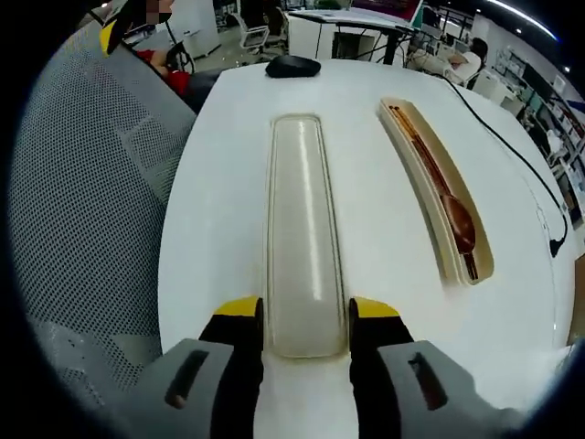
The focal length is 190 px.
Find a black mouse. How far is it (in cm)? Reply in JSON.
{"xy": [292, 66], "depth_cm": 26.1}
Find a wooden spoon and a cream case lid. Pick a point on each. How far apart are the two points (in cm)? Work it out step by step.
Wooden spoon: pixel (460, 224), depth ≈ 12.5 cm
Cream case lid: pixel (302, 229), depth ≈ 14.2 cm
Difference in the image plane ≈ 13.5 cm
Depth difference = 14.2 - 12.5 = 1.7 cm
Total distance = √(difference in the image plane² + depth difference²) = √(13.5² + 1.7²) = 13.6 cm
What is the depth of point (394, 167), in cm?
17.6
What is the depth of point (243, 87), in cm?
26.6
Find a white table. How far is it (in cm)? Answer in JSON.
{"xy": [228, 183], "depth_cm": 16.9}
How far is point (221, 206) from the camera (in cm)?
15.7
